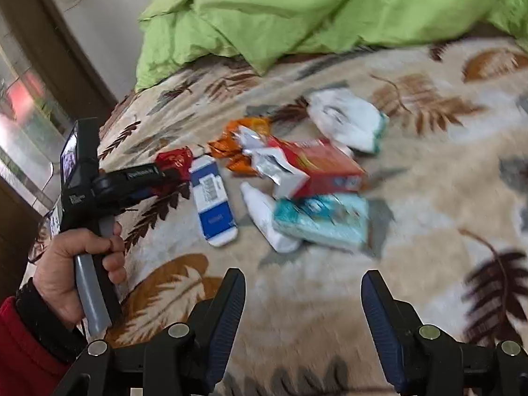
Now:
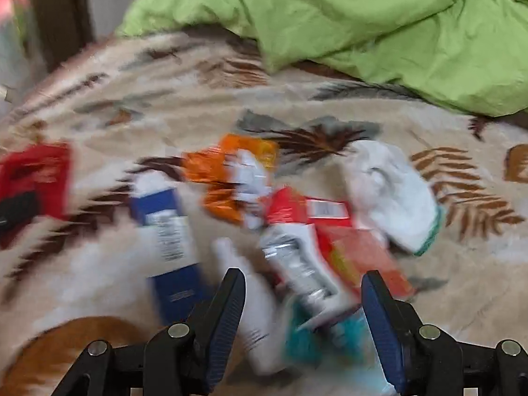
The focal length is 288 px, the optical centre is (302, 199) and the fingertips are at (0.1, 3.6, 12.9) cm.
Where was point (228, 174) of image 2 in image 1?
[236, 143]
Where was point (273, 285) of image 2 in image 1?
[271, 195]
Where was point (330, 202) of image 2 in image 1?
[313, 140]
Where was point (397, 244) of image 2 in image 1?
[359, 150]
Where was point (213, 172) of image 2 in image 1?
[228, 146]
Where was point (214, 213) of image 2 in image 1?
[236, 170]
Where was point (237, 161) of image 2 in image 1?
[238, 133]
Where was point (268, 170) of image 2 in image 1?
[261, 134]
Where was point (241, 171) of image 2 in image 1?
[241, 138]
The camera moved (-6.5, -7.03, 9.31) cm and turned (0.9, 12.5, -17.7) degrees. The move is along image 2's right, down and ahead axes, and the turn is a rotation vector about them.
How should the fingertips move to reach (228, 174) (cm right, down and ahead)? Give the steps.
Same point in image 1: (236, 143)
Lens distortion: small
With the camera's turn undone = (236, 143) rotated by (-0.9, -12.5, 17.7) degrees = (188, 115)
Shift in y = 115 − 174 = -59 px
Pixels from centre = 115 − 199 = -84 px
Depth = (focal length × move down − pixels from centre × move ahead) ÷ shift = (288 × (-7.03) − (-84) × 9.31) ÷ (-59) = (-2024.64 − (-782.04)) ÷ (-59) = -1242.6 ÷ (-59) = 21.1 cm
Right of the camera = (x − centre x) × depth ÷ focal length = (228 − 302) × 21.1 ÷ 288 = -5.4 cm
Down from the camera = (y − centre y) × depth ÷ focal length = (174 − 199) × 21.1 ÷ 288 = -1.8 cm
From the fingertips = (right, down, depth) − fingertips = (-5.4, -1.8, 21.1) − (0.1, 3.6, 12.9) = (-5.5, -5.4, 8.2) cm
Between the fingers? no
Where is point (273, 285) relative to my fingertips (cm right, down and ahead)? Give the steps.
Same point in image 1: (271, 195)
Lens distortion: small
With the camera's turn undone = (271, 195) rotated by (-0.9, -12.5, 17.7) degrees = (208, 180)
Shift in y = 180 − 285 = -105 px
Pixels from centre = 180 − 199 = -19 px
Depth = (focal length × move down − pixels from centre × move ahead) ÷ shift = (288 × (-7.03) − (-19) × 9.31) ÷ (-105) = (-2024.64 − (-176.89)) ÷ (-105) = -1847.75 ÷ (-105) = 17.6 cm
Right of the camera ≈ -1.8 cm
Down from the camera ≈ 5.4 cm
From the fingertips = (right, down, depth) − fingertips = (-1.8, 5.4, 17.6) − (0.1, 3.6, 12.9) = (-1.9, 1.8, 4.7) cm
Between the fingers? no
